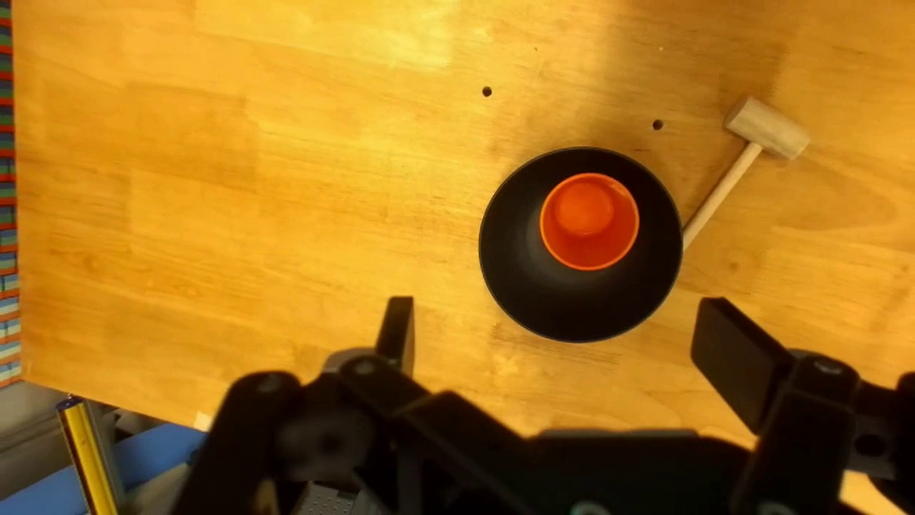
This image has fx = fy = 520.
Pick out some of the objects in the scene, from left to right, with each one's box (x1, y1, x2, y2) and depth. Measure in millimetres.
- black bowl: [479, 147, 683, 343]; 514 mm
- orange cup: [539, 173, 639, 271]; 503 mm
- wooden mallet: [683, 97, 810, 249]; 439 mm

